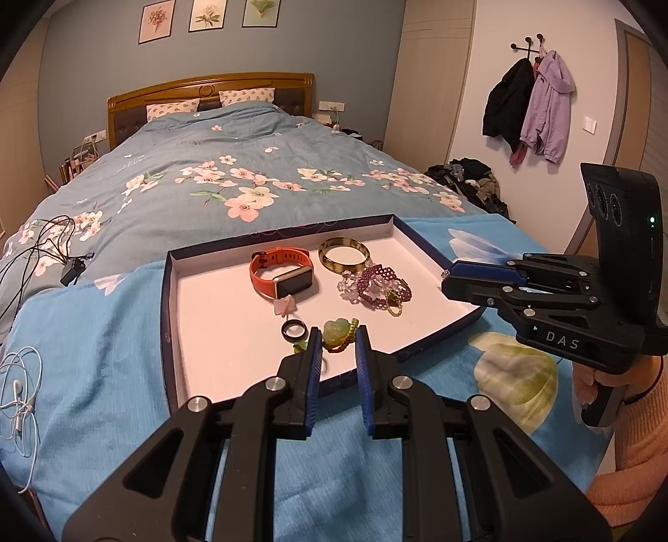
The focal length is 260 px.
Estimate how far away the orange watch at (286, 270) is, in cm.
25.2
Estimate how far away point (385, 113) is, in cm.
229.6
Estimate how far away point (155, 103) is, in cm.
129.3
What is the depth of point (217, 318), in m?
0.215
